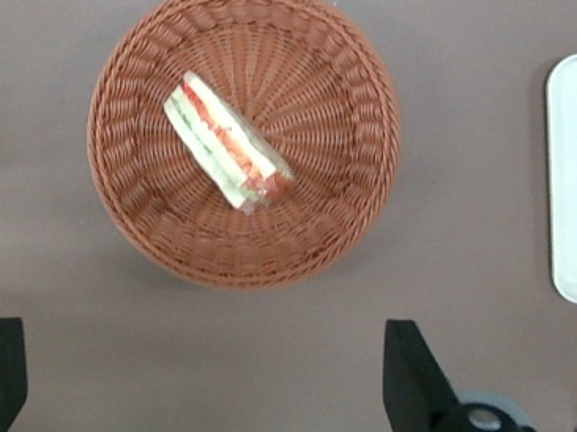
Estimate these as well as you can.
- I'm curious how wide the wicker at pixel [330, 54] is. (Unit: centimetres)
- Approx. 29.3 cm
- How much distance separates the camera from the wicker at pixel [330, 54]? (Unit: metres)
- Approx. 0.593 m
